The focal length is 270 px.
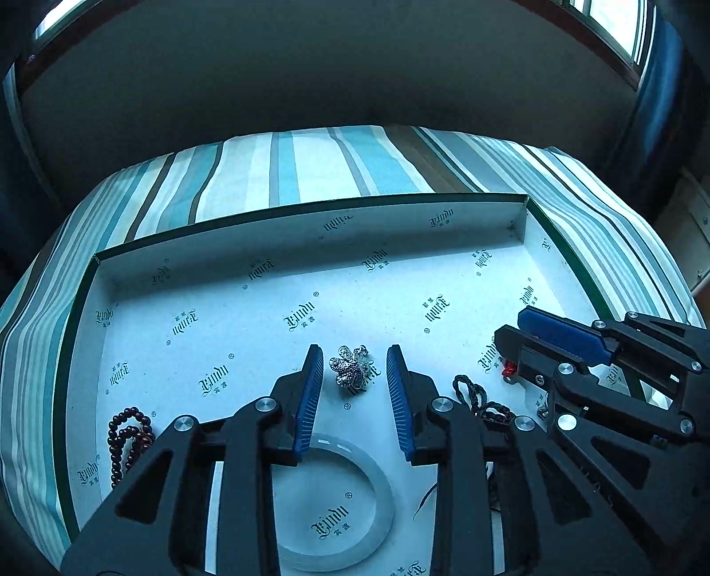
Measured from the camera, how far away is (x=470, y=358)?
137 millimetres

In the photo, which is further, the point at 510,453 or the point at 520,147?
the point at 520,147

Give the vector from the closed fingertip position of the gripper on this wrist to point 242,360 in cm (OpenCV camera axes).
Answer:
(-5.9, 0.4, 0.0)

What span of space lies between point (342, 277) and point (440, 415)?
106 millimetres

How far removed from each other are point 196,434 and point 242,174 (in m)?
0.240

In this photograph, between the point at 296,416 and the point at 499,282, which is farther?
the point at 499,282

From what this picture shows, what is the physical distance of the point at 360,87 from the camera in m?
0.389

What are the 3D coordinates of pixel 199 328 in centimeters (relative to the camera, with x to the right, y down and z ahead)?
(-9.0, 2.4, 13.9)

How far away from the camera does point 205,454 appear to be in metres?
0.064

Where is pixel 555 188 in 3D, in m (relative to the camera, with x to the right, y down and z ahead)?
(0.290, -0.142, 0.297)

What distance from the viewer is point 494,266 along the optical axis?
17.6cm

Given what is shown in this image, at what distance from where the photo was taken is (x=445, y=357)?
0.137m

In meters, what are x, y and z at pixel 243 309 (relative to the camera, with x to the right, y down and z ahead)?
(-0.064, 0.013, 0.148)

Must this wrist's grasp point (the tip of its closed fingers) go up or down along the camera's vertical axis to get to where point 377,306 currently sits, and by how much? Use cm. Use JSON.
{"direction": "up", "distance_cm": 2.4}

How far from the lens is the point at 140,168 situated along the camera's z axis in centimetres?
28.8

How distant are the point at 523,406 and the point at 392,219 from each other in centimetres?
13.9

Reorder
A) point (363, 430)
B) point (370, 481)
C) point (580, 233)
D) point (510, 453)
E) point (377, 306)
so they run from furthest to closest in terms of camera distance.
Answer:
point (580, 233), point (377, 306), point (363, 430), point (370, 481), point (510, 453)

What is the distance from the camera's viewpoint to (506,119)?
0.472 m

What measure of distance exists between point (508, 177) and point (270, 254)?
30.7 cm

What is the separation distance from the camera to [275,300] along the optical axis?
0.153 m

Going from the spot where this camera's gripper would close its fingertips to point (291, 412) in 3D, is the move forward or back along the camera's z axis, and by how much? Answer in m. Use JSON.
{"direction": "back", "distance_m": 0.052}

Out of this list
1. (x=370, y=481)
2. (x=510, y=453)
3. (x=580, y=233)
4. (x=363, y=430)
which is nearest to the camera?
(x=510, y=453)

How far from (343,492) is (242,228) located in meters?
0.150

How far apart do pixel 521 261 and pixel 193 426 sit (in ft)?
0.721

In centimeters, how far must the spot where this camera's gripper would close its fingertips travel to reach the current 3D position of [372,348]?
1.3

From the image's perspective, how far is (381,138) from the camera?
0.315 m

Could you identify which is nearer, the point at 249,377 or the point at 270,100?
the point at 249,377
